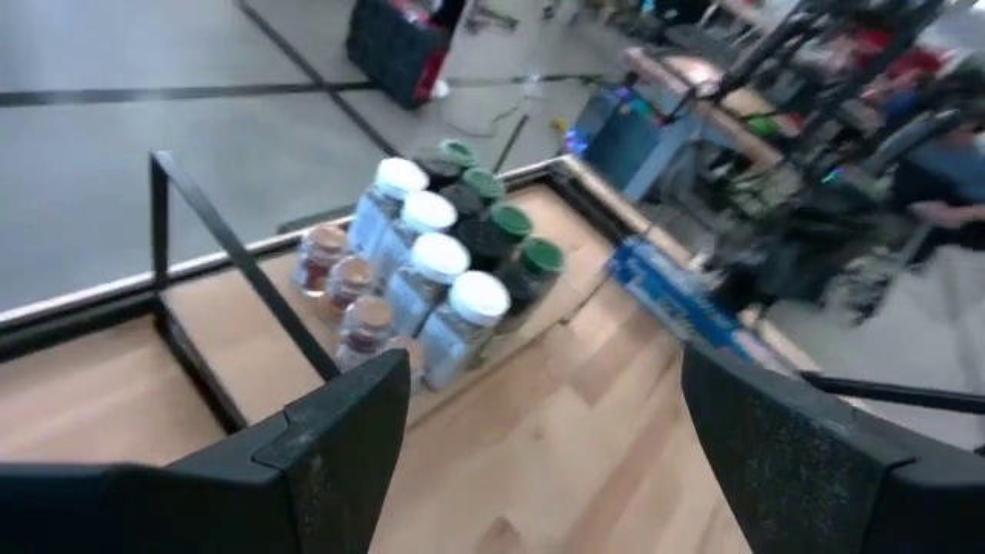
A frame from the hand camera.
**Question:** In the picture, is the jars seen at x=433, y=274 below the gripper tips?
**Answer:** no

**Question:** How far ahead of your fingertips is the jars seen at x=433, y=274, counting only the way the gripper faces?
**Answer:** about 10.9 inches

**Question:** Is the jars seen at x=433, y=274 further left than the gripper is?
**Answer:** yes

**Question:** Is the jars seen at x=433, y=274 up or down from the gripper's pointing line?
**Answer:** down

